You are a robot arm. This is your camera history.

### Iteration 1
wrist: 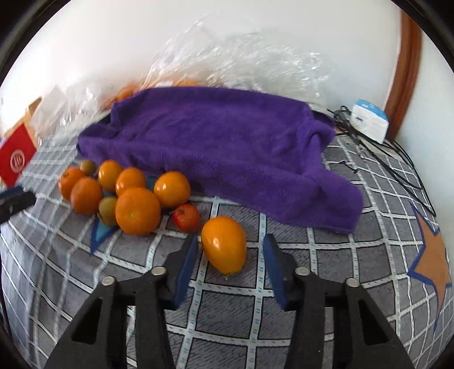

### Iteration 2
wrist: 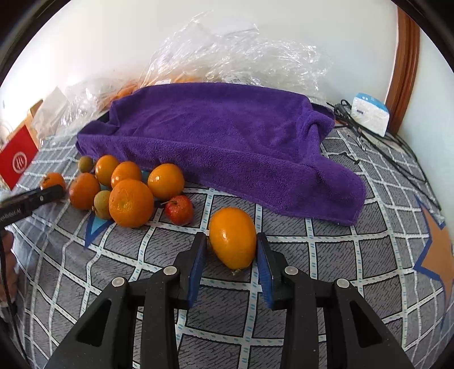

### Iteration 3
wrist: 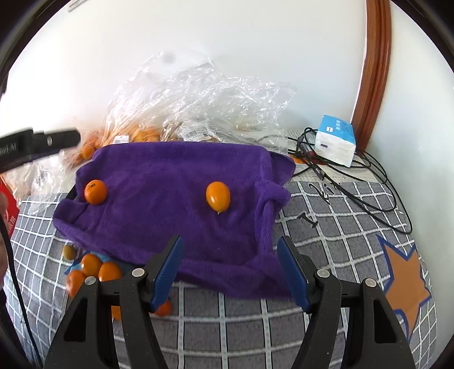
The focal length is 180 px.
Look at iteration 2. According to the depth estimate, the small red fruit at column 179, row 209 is 12.5 cm from the camera.
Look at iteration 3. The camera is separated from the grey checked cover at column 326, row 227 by 20.8 cm.
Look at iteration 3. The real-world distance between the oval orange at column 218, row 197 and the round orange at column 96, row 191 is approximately 19.6 cm.
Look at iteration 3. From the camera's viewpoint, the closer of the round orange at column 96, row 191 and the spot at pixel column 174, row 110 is the round orange at column 96, row 191.
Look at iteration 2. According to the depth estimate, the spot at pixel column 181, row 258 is 8.6 cm from the camera.
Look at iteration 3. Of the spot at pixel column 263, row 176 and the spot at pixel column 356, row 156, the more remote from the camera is the spot at pixel column 356, row 156.
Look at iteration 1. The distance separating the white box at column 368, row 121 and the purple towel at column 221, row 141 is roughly 31.3 cm.
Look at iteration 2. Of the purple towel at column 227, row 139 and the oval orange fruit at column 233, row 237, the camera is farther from the purple towel.
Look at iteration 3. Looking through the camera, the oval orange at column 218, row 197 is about 21.5 cm away.
